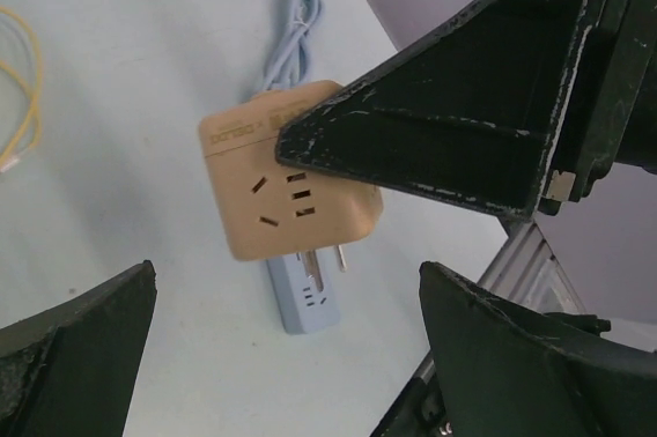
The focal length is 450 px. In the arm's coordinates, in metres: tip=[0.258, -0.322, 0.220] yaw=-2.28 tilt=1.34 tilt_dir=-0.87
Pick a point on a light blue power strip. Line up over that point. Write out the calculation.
Light blue power strip: pixel (304, 293)
Going straight down, the gripper lands at: (116, 349)
Error right in the picture: about 0.139 m
Error up in the picture: about 0.052 m
Picture right, in the arm's axes = (cos(yaw), sin(yaw)) = (cos(-2.28), sin(-2.28)) = (-0.651, -0.759)
Picture up, in the arm's axes = (-sin(yaw), cos(yaw)) = (0.759, -0.651)
Move = error right * picture right + error up * picture up = 0.139 * (-0.651, -0.759) + 0.052 * (0.759, -0.651) = (-0.051, -0.139) m
New position = tip + move = (0.258, -0.322) + (-0.051, -0.139) = (0.207, -0.461) m
Length of the move = sqrt((-0.051)^2 + (-0.139)^2) = 0.148 m
Already lined up (within 0.02 m)? 0.148 >= 0.02, so no
